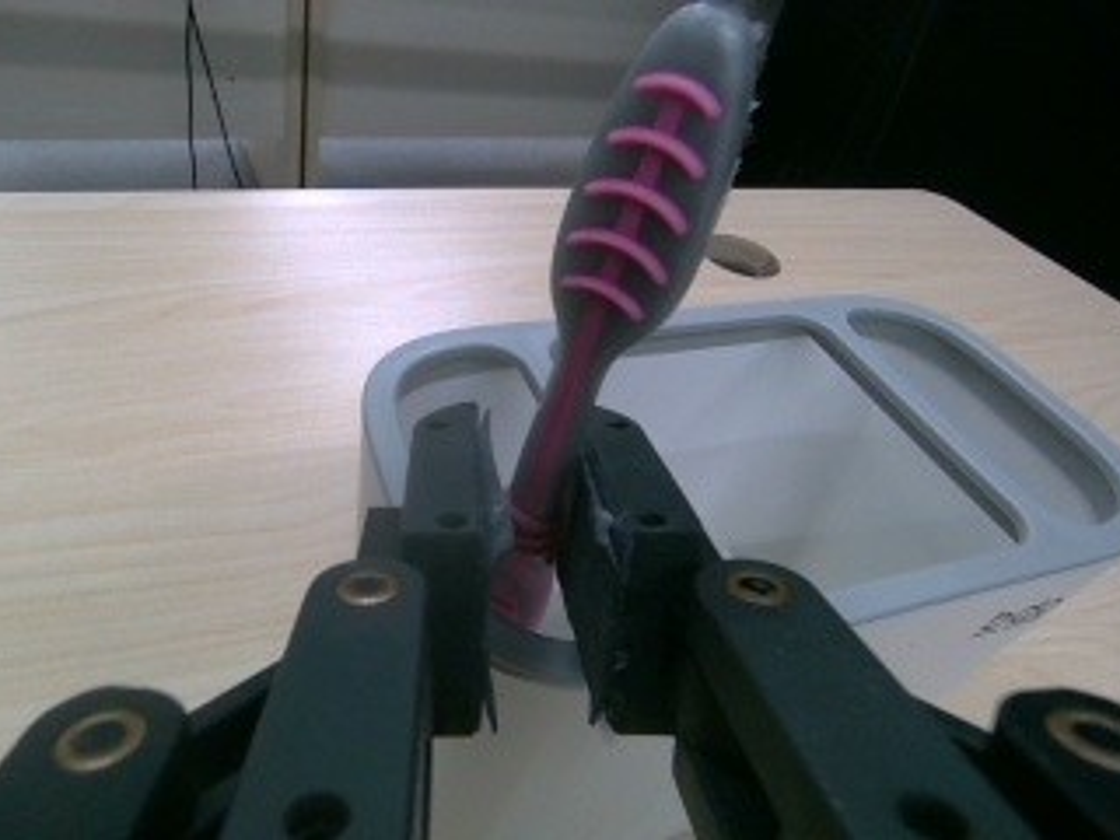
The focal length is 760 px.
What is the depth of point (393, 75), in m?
1.463
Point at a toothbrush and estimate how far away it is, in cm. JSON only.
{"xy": [645, 201], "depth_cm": 7.4}
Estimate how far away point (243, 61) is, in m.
1.325
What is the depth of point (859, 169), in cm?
135.9
